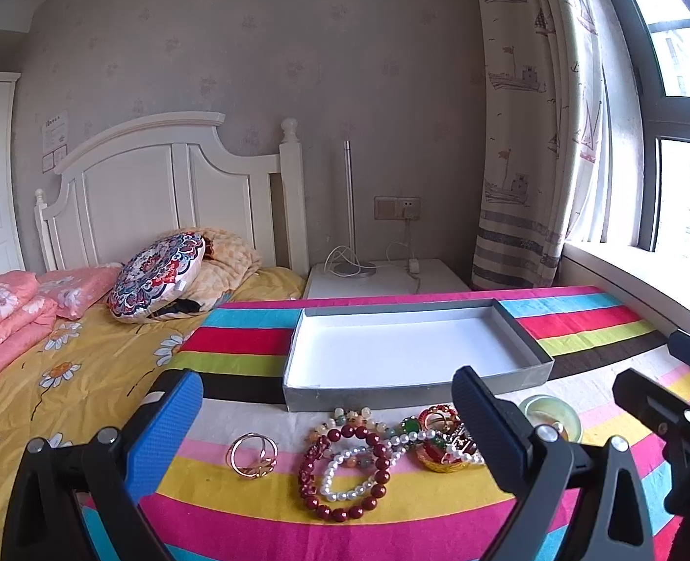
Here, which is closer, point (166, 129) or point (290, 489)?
point (290, 489)

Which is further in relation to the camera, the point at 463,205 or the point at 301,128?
the point at 463,205

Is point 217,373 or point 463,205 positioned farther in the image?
point 463,205

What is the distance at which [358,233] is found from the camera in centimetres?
115.6

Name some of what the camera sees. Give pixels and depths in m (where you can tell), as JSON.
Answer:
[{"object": "dark red bead bracelet", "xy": [345, 471]}, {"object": "gold double-loop ring", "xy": [254, 455]}, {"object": "striped cloth", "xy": [377, 542], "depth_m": 0.148}, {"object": "bed", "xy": [59, 381]}]

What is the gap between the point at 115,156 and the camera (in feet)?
3.143

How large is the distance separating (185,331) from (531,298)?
83.6 centimetres

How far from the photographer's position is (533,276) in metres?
0.794

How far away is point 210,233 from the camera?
3.389ft

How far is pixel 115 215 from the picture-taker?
1053mm

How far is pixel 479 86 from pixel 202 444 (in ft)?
4.468

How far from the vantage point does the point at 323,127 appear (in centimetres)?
101.8

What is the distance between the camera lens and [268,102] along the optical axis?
3.202ft

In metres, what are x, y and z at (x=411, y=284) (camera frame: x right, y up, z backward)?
(0.209, -0.013, -0.940)

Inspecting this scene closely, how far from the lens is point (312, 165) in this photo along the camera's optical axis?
3.496 ft

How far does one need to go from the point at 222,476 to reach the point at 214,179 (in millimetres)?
1070

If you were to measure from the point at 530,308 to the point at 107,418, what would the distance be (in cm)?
79.4

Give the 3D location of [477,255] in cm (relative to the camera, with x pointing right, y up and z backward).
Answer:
(43.4, 8.1, -92.0)
